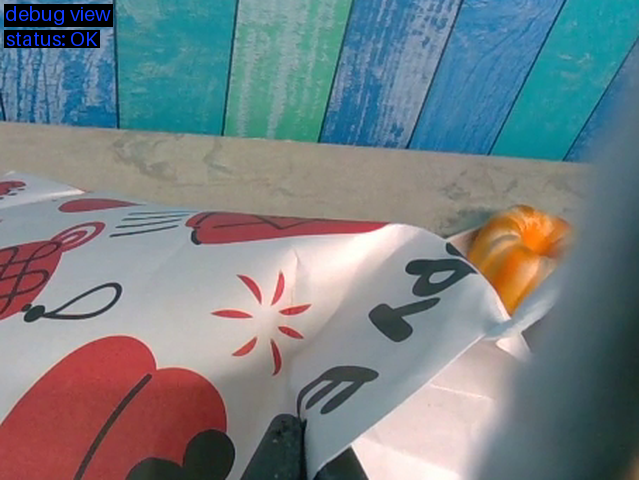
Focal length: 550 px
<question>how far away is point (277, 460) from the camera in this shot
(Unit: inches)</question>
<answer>Approx. 3.0 in.</answer>
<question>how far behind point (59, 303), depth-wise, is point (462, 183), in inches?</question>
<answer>Approx. 15.0 in.</answer>
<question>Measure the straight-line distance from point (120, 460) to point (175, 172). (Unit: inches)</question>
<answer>Approx. 14.2 in.</answer>
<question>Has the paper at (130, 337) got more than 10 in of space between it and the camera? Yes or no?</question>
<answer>No.</answer>
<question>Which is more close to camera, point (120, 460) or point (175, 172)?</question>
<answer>Point (120, 460).</answer>
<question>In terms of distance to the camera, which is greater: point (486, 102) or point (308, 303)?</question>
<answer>Point (486, 102).</answer>
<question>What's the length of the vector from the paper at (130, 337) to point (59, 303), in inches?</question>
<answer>Approx. 1.1 in.</answer>
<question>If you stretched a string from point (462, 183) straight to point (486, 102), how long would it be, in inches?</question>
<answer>Approx. 3.6 in.</answer>
